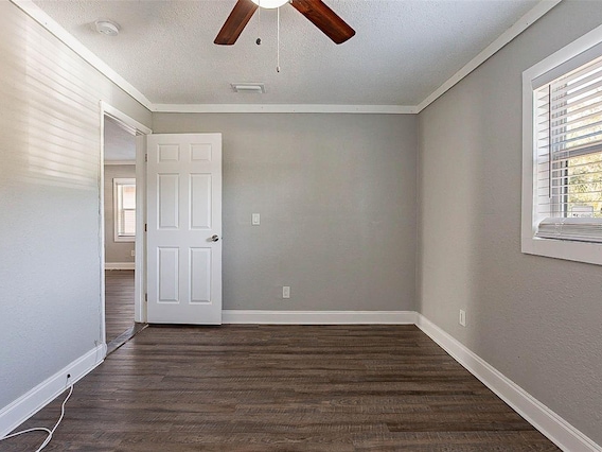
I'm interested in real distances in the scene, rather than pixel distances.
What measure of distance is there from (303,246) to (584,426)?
8.50 ft

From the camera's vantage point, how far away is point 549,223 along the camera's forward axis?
189 centimetres

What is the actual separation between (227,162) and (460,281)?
2.59 meters

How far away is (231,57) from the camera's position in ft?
8.48

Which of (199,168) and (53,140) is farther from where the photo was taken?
(199,168)

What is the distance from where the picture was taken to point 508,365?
2.19 meters

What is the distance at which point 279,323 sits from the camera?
369 centimetres

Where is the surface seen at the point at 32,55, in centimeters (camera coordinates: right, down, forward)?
(-162, -102, 199)

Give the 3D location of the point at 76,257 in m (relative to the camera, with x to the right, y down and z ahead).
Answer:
(-1.62, 0.23, 2.39)

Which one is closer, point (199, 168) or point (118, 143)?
point (199, 168)

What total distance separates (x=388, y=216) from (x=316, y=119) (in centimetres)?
134

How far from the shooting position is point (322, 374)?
2509mm

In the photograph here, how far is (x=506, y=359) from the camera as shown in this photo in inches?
87.1

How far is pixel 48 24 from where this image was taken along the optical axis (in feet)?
6.81

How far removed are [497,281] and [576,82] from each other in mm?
1254

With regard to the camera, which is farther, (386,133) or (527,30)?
(386,133)

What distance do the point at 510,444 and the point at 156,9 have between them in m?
3.10

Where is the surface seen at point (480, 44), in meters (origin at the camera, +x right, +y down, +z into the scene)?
(1.26, -1.28, 2.39)

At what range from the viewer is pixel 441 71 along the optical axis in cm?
285

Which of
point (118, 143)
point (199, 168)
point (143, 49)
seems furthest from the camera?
point (118, 143)

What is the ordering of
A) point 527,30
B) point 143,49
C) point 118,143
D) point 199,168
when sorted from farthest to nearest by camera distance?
point 118,143, point 199,168, point 143,49, point 527,30

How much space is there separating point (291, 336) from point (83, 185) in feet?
7.33

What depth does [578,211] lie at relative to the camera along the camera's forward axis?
1778 millimetres
